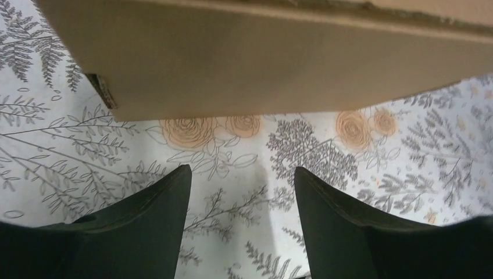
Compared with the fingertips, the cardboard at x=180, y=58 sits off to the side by 0.023m left.
